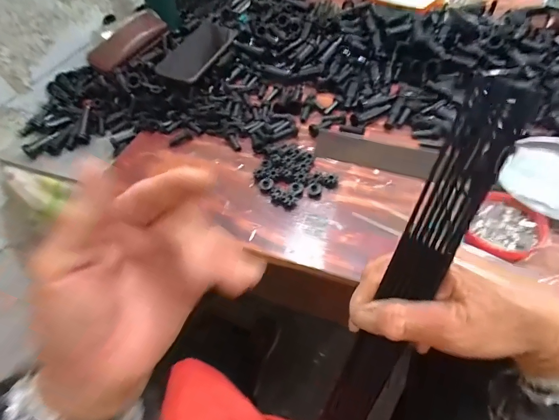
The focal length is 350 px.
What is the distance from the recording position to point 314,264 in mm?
413

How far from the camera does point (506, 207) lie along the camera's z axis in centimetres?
41.6

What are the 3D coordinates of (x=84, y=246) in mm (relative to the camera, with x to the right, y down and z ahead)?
(-96, 18, 173)

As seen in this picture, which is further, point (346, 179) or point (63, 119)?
point (63, 119)

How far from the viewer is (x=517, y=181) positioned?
44.0 centimetres

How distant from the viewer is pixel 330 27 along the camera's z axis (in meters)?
0.67

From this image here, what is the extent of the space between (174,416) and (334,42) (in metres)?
0.65

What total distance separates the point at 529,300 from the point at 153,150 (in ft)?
1.69

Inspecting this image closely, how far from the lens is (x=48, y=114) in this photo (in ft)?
2.15

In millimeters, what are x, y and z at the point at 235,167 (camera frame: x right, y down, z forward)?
(-65, -62, 515)

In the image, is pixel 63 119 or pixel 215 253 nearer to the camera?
pixel 215 253

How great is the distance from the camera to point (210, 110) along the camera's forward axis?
0.56 metres

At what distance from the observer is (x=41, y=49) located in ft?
2.12

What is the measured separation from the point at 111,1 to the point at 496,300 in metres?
0.86

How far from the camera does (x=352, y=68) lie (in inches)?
24.70

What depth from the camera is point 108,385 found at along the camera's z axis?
19.3 cm

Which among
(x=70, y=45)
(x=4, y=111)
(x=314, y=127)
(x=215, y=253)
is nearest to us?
(x=215, y=253)

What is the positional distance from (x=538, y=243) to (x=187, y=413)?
1.552 ft

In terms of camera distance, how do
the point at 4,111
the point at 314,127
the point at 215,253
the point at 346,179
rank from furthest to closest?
the point at 4,111
the point at 314,127
the point at 346,179
the point at 215,253

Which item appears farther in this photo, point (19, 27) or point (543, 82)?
point (19, 27)

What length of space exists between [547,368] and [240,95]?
554 millimetres

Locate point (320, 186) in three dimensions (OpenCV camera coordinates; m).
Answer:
(0.054, -0.031, 0.464)

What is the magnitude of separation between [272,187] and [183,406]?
318mm
